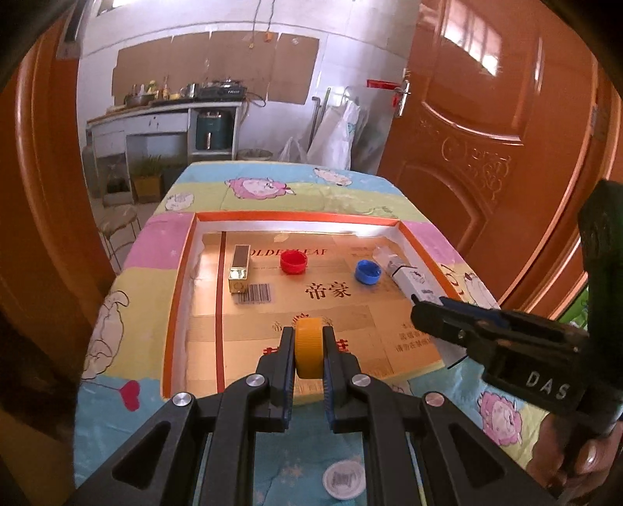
1. I'd like to know the width of the yellow cap at x=310, y=345. In cm, please. Leave out the unit.
1.2
2. Who's closer to the camera, the yellow cap at x=310, y=345 or the table at x=249, y=183?
yellow cap
3. Need depth of the large shallow tray at x=177, y=296 from the camera. In cm, please. Leave out the unit.
18.8
4. Checking: how far is the large shallow tray at x=177, y=296 from the table at x=249, y=183 (cm)? Leave out the unit.
32.1
